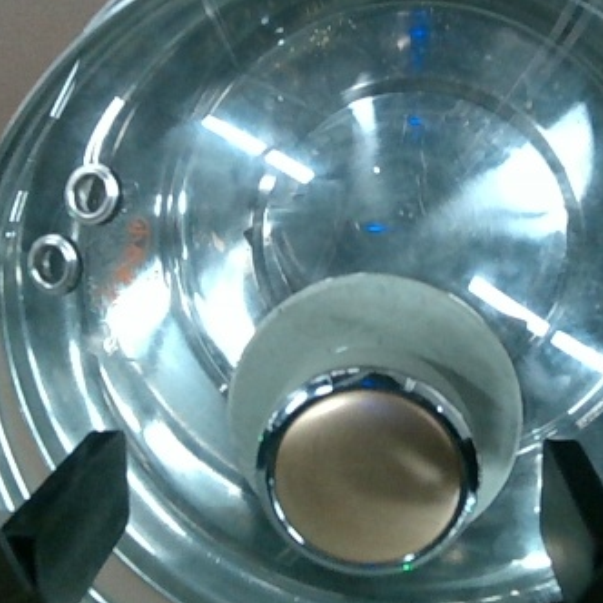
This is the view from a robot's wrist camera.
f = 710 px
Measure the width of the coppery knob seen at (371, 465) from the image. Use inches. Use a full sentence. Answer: The physical width of the coppery knob seen at (371, 465) comes out to 1.4 inches.
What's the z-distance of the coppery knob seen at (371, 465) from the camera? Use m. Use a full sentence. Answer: The range from the camera to the coppery knob seen at (371, 465) is 0.131 metres.
